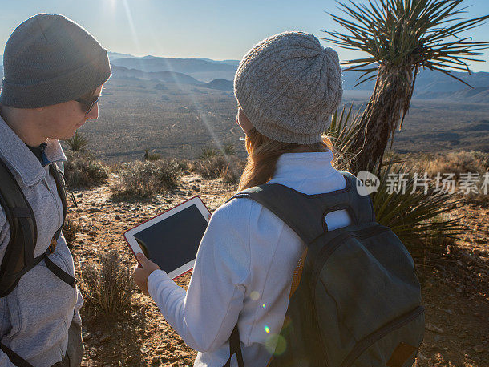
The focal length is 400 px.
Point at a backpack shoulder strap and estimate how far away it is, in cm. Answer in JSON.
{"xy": [9, 204], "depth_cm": 70.8}
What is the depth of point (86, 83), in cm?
78.2
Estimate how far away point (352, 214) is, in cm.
71.6
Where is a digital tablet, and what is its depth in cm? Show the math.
Pixel: (171, 236)
Opposite edges: (134, 253), (208, 211)
Size in pixels = √((208 − 134)² + (253 − 211)²) = 85 px
Actual size ≈ 20.9 cm
Distance from the camera = focal length × actual size / size in pixels = 400 × 20.9 / 85 = 98.4 cm
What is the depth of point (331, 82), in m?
0.71
